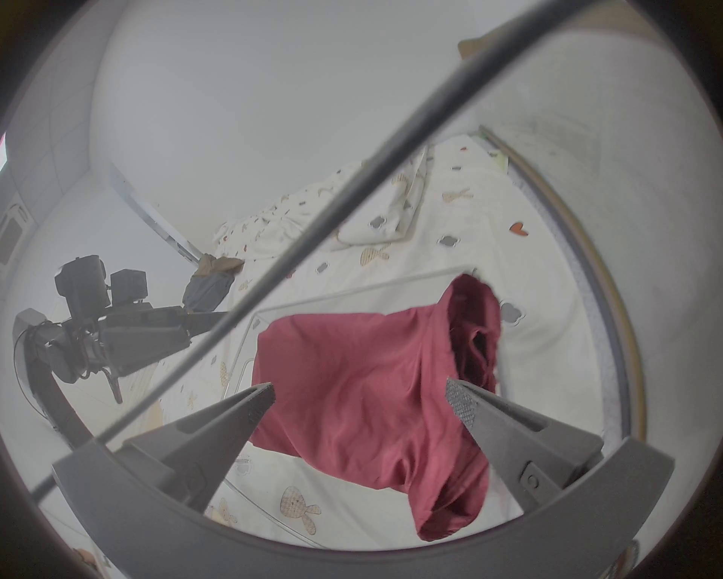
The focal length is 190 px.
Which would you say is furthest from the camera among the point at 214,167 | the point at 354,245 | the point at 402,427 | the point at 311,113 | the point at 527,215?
the point at 214,167

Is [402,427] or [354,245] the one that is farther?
[354,245]

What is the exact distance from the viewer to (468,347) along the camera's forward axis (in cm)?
12.0

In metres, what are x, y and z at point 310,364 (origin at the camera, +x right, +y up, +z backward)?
(-0.066, -0.094, -0.239)

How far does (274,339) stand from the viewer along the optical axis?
0.245 metres

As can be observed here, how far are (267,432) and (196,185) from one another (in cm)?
187.9

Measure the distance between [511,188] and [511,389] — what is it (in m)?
0.456

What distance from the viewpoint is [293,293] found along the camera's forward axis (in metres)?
0.533

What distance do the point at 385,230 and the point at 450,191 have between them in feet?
0.789

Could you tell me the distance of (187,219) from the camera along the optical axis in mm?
1561

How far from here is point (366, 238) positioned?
1.519 feet

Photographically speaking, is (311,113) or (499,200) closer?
(499,200)

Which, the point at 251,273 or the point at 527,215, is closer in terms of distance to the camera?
the point at 527,215

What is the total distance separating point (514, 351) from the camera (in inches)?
8.32

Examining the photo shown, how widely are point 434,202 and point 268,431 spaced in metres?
0.589

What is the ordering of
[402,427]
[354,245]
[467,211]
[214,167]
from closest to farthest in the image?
[402,427]
[467,211]
[354,245]
[214,167]

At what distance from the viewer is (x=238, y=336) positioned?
1.810 feet

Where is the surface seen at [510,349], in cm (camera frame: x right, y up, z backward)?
(19.8, -7.7, -21.6)

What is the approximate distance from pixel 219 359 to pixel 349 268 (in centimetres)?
52.8

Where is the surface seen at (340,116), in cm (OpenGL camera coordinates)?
(-9.9, 81.5, -72.5)

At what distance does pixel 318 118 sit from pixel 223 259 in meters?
0.867

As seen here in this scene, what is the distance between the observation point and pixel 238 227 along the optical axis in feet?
3.992

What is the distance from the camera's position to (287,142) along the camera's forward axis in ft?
2.826
